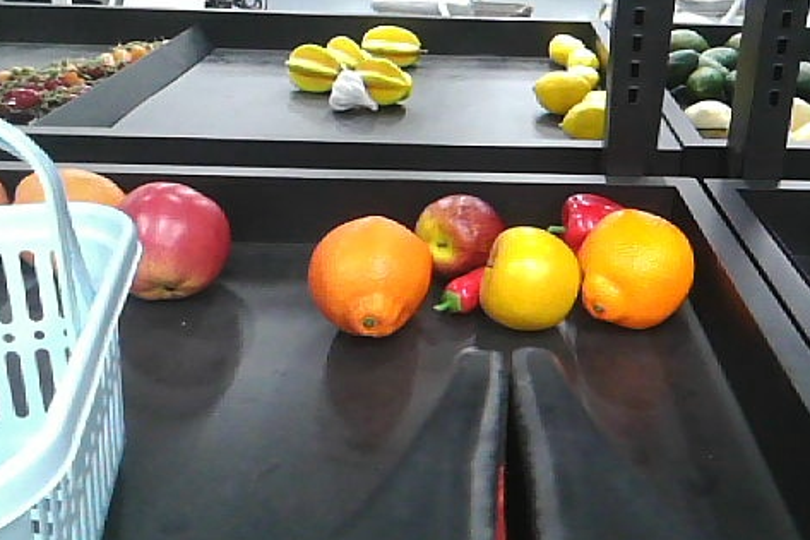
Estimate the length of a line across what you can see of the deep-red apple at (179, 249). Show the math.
Actual size ≈ 9.5 cm
Endpoints: (171, 182), (185, 296)
Size in the image = √((185 − 171)² + (296 − 182)²) = 115 px
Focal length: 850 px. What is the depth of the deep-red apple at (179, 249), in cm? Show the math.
Distance from the camera = focal length × actual size ÷ size in the image = 850 × 9.5 ÷ 115 = 70.2 cm
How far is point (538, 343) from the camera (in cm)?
67.5
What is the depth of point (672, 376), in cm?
63.9
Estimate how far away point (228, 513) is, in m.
0.492
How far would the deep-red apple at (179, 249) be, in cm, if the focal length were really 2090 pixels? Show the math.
Distance from the camera = focal length × actual size ÷ size in the image = 2090 × 9.5 ÷ 115 = 172.7 cm
